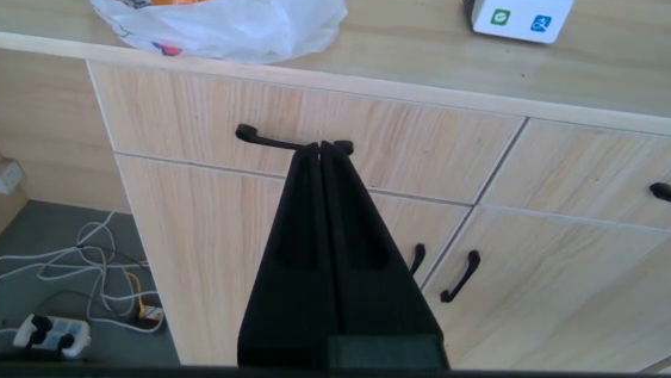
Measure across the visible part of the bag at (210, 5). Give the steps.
Actual span: about 22.8 cm
Edges: (93, 5), (345, 5)
Span in pixels = 345 - 93 = 252 px
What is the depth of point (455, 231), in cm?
52.6
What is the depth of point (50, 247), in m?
1.293
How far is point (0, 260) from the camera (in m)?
1.256
